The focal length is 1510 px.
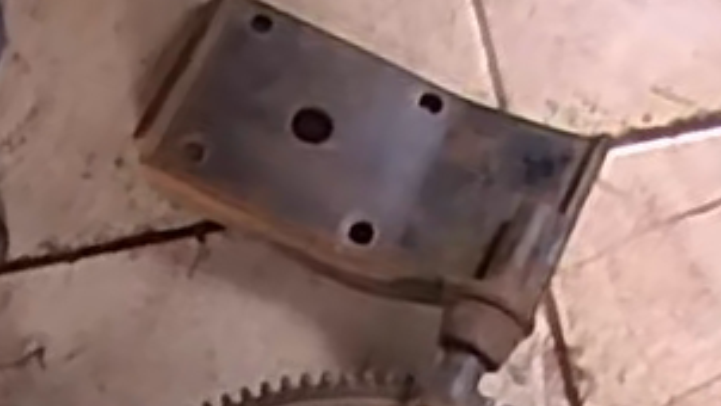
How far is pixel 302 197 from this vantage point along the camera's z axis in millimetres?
712

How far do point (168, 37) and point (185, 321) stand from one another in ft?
0.47

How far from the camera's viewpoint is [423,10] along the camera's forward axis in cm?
75.6

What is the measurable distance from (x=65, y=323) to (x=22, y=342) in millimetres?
22

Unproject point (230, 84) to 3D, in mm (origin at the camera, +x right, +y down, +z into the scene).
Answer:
(-62, -57, 725)

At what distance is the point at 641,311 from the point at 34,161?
0.986ft

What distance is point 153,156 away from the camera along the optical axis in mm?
705

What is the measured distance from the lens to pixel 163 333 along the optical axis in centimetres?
71.8

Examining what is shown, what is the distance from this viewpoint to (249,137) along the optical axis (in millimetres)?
717

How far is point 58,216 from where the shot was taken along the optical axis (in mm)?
726

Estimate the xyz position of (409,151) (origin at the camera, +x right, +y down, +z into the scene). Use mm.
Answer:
(23, -24, 722)

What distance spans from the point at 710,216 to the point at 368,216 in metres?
0.16

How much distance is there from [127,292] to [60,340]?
39mm

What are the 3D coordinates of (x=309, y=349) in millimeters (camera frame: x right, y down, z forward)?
(-24, 69, 711)

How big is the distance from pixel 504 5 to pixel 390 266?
15.2cm

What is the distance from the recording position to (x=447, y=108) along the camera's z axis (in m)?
0.73

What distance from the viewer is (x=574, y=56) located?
755mm

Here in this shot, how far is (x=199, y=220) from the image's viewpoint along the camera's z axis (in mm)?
729
